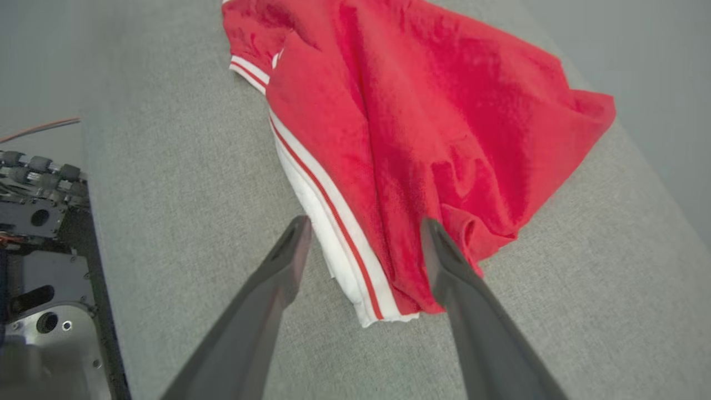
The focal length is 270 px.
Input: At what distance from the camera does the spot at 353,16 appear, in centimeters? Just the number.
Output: 23.3
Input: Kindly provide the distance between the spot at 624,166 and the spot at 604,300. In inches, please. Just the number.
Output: 5.4
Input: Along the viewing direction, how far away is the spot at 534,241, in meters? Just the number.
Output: 0.203
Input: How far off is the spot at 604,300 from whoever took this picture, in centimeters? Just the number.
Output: 19.7
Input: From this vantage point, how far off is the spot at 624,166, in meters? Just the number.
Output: 0.250
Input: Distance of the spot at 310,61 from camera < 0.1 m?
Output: nope
